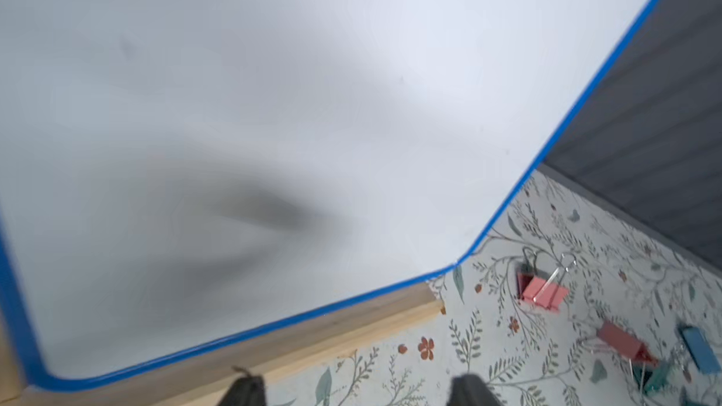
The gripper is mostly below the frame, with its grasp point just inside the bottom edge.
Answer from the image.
<question>How far is it, along the gripper's heading, from the fingertips to the whiteboard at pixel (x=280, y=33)? Reply in plain English.</question>
<answer>0.029 m.</answer>
<question>Left or right: which way must the jaws travel to line up with the whiteboard? Reply in plain English.</question>
<answer>Left, no doubt.</answer>
<question>How far above or below the gripper's pointing line does the whiteboard sit in the in-hand camera? Reply in plain English.</question>
<answer>0.074 m up relative to the gripper axis.</answer>
